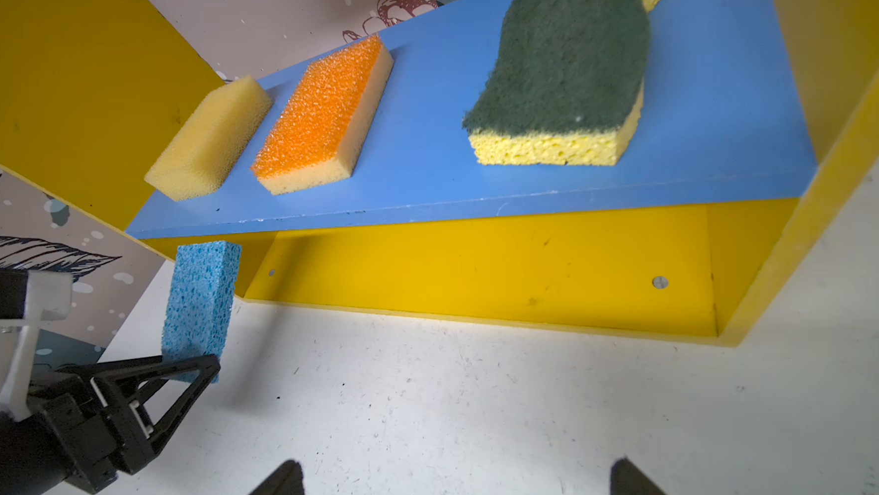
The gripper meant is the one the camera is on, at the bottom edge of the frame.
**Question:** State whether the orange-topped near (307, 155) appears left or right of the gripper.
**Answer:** Relative to the gripper, the orange-topped near (307, 155) is on the left.

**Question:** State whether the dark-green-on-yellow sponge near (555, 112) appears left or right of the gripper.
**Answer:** Relative to the gripper, the dark-green-on-yellow sponge near (555, 112) is on the right.

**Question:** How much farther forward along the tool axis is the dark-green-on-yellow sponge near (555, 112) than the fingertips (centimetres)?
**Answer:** The axial distance from the jaws to the dark-green-on-yellow sponge near (555, 112) is 8.4 cm.

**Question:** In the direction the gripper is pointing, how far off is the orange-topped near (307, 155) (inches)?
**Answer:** The fingertips would draw even with the orange-topped near (307, 155) after a forward move of 6.0 in.

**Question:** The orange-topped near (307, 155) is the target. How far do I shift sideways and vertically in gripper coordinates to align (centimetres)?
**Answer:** In the tool frame, pointing the fingers straight at the orange-topped near (307, 155) calls for a shift of 9.2 cm to the left and 6.3 cm up.

